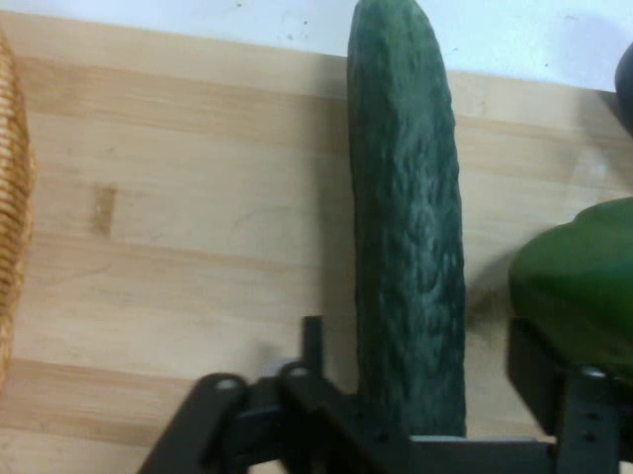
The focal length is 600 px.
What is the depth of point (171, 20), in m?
0.271
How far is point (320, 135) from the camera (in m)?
0.245
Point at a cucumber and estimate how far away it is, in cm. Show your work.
Position in the image: (403, 152)
Edges: (355, 219), (461, 216)
Size in pixels = sqrt((461 - 355)^2 + (219 - 216)^2) = 106 px
True size ≈ 3.4 cm
Depth = focal length * true size / size in pixels = 600 * 3.4 / 106 = 19.2 cm
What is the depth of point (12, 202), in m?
0.158
